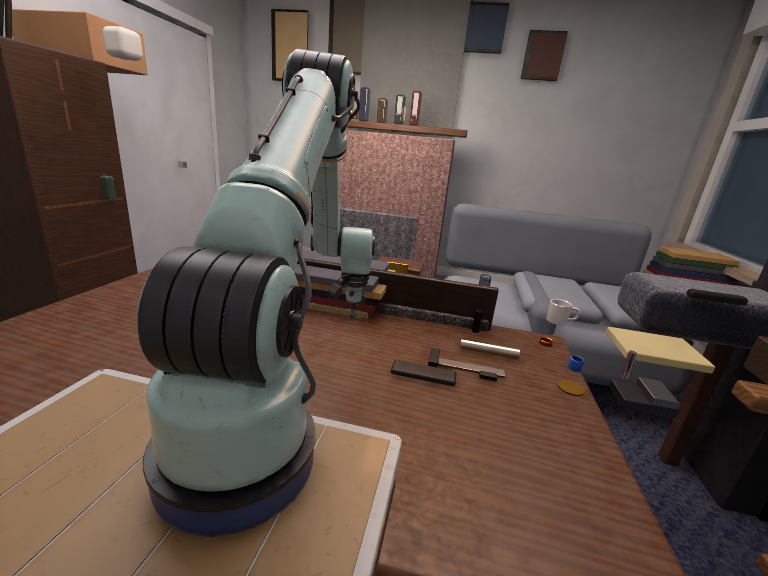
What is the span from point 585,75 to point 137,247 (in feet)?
13.855

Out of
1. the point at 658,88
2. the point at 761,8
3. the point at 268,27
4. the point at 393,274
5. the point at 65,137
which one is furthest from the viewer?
the point at 268,27

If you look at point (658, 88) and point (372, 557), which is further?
point (658, 88)

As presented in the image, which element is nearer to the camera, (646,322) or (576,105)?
(646,322)

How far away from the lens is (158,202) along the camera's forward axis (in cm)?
311.9

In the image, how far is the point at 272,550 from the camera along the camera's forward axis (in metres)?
0.337

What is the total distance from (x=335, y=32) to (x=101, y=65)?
253.4 centimetres

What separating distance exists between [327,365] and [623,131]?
3.886 m

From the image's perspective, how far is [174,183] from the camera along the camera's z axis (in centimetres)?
325.8

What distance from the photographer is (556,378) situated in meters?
1.081

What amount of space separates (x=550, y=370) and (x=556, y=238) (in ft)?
6.034

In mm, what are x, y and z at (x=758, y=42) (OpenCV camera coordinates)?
(2761, -1810, 2736)

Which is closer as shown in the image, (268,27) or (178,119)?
(178,119)

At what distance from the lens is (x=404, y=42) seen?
3622 millimetres

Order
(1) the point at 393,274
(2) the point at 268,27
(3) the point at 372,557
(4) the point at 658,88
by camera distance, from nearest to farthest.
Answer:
(3) the point at 372,557
(1) the point at 393,274
(4) the point at 658,88
(2) the point at 268,27

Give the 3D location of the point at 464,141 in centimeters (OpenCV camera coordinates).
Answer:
(83.6, -152.2, 385.7)

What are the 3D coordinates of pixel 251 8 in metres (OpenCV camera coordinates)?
(-1.382, -2.916, 3.872)

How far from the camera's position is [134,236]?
9.646ft

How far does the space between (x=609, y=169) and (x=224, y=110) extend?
3954 mm

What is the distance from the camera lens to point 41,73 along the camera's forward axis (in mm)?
1627

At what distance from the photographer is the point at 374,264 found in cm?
149.9

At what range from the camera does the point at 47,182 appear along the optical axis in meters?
1.719

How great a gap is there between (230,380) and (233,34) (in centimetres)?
461.5
